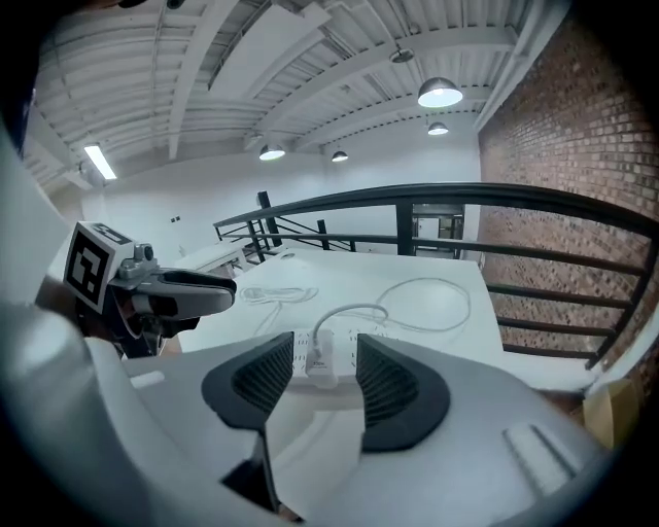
the spot at (323, 306) distance from lens:
1.1 feet
front-most of the spot at (189, 191), the spot at (377, 254):
the spot at (377, 254)
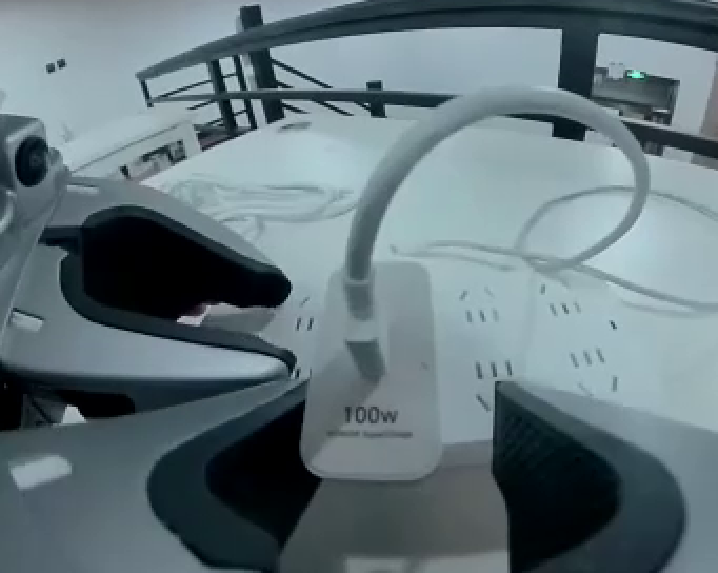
the spot at (645, 232) distance from lens:
0.6 feet
front-most of the spot at (660, 239), the spot at (700, 106):
the spot at (660, 239)
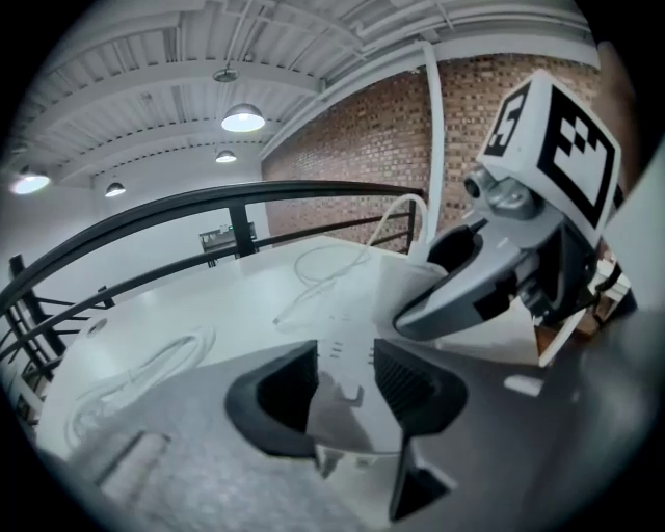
the spot at (365, 205) distance from lens:
6.5 feet
front-most of the spot at (380, 253), the spot at (299, 166):
the spot at (380, 253)
